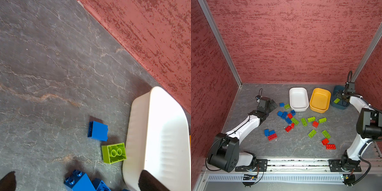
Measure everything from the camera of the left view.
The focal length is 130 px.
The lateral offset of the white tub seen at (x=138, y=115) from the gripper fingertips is 5.7 inches to the right.
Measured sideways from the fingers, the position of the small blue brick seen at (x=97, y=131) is 1.7 inches to the right.
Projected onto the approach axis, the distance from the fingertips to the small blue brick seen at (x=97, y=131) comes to 5.7 inches.
